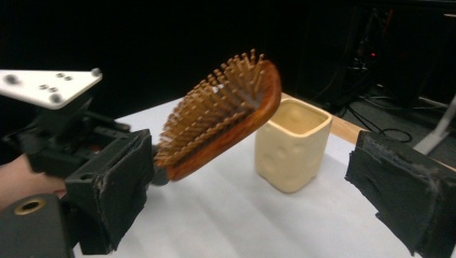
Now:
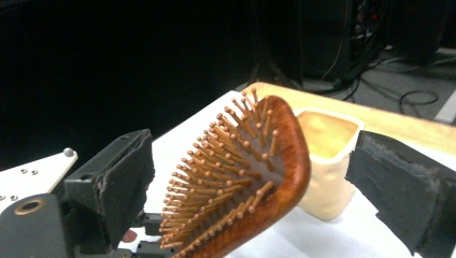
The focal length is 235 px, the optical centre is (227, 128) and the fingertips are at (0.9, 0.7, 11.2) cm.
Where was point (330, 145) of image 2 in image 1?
[302, 130]
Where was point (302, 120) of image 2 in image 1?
[284, 109]
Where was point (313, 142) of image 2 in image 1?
[289, 127]
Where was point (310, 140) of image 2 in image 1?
[287, 125]
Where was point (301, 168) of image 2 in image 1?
[274, 98]
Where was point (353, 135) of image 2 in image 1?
[321, 124]
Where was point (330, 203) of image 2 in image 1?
[293, 177]
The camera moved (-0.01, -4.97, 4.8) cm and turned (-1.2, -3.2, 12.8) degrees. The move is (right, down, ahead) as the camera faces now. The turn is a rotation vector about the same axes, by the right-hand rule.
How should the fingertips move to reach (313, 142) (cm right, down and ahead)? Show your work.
Same point in image 1: (289, 127)
Lens distortion: small
With the camera's turn undone = (289, 127) rotated by (1.2, 3.2, -12.8) degrees = (301, 107)
Shift in y = 107 - 142 = -35 px
Pixels from centre = 107 - 128 = -21 px
Depth = (focal length × move down - pixels from centre × move ahead) / shift = (235 × (-4.97) - (-21) × 4.8) / (-35) = (-1167.95 - (-100.8)) / (-35) = -1067.15 / (-35) = 30.5 cm
Right of the camera = (x - centre x) × depth / focal length = (313 - 227) × 30.5 / 235 = 11.2 cm
Down from the camera = (y - centre y) × depth / focal length = (142 - 128) × 30.5 / 235 = 1.8 cm
From the fingertips = (right, down, depth) - fingertips = (11.2, 1.8, 30.5) - (0.9, 0.7, 11.2) = (10.3, 1.1, 19.3) cm
Would the fingertips close on that exact spot? no
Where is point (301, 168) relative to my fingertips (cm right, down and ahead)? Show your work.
Same point in image 1: (274, 98)
Lens distortion: small
With the camera's turn undone = (274, 98) rotated by (1.2, 3.2, -12.8) degrees = (279, 81)
Shift in y = 81 - 168 = -87 px
Pixels from centre = 81 - 128 = -47 px
Depth = (focal length × move down - pixels from centre × move ahead) / shift = (235 × (-4.97) - (-47) × 4.8) / (-87) = (-1167.95 - (-225.6)) / (-87) = -942.35 / (-87) = 10.8 cm
Right of the camera = (x - centre x) × depth / focal length = (301 - 227) × 10.8 / 235 = 3.4 cm
Down from the camera = (y - centre y) × depth / focal length = (168 - 128) × 10.8 / 235 = 1.8 cm
From the fingertips = (right, down, depth) - fingertips = (3.4, 1.8, 10.8) - (0.9, 0.7, 11.2) = (2.5, 1.1, -0.4) cm
Would the fingertips close on that exact spot? maybe
